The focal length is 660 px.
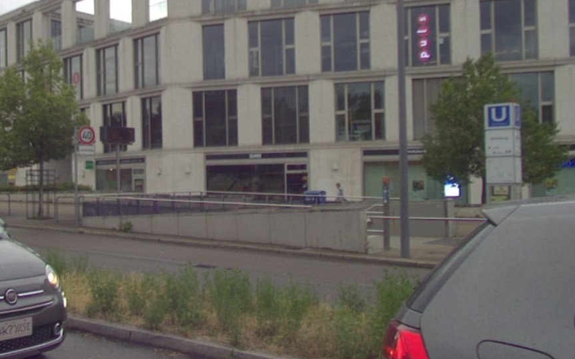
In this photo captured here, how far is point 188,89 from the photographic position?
131ft

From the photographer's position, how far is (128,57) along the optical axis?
1678 inches

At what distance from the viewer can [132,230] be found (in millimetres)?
19202

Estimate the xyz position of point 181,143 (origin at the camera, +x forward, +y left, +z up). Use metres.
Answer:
(39.95, 6.45, 2.13)

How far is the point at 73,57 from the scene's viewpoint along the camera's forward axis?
1839 inches

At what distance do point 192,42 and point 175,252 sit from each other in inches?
1029

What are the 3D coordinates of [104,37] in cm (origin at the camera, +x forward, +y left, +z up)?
(4424, 1251, 960)

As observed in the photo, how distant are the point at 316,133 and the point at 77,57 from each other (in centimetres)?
1944

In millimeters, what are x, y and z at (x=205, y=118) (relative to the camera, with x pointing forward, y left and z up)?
(40305, 5013, 3621)

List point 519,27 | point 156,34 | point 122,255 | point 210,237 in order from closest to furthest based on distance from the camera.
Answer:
point 122,255, point 210,237, point 519,27, point 156,34

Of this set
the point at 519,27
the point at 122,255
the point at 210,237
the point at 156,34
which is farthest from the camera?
the point at 156,34

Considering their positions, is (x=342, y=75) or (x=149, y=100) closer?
(x=342, y=75)

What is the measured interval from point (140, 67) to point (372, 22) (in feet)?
48.0

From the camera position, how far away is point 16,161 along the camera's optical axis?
22.6m

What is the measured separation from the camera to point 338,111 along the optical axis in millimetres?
39422

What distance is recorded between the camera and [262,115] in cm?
3982

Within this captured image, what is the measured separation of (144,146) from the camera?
42261mm

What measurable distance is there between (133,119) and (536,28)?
23.6 m

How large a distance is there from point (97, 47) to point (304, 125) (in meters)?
16.2

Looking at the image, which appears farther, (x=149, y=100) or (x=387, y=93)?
(x=149, y=100)

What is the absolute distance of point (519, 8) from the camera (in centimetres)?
3842

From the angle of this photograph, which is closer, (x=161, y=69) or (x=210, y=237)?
(x=210, y=237)

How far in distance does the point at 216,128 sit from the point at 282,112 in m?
4.06
